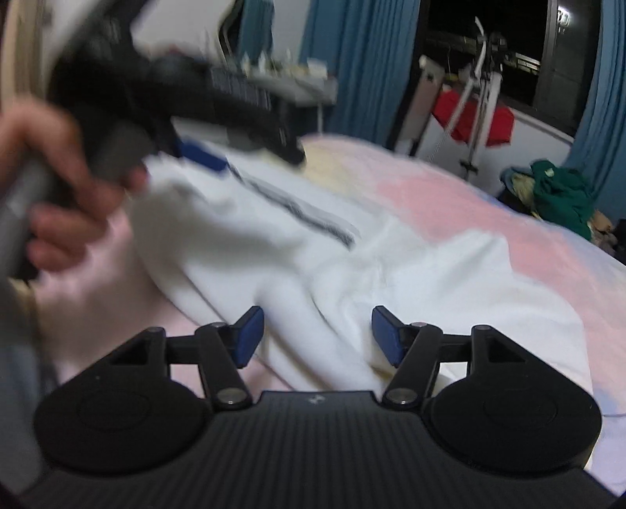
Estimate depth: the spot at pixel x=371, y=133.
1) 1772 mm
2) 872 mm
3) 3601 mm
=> 1)
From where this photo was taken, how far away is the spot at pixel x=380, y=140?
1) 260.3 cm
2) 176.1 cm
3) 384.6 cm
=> 2)
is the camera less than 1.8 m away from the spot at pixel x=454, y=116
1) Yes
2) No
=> 1)
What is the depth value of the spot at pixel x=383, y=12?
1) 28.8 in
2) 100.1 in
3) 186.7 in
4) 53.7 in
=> 4)
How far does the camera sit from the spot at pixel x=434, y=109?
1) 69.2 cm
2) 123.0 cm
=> 2)
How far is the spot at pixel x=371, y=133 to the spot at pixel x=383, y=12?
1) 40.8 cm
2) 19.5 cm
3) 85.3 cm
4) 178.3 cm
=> 3)
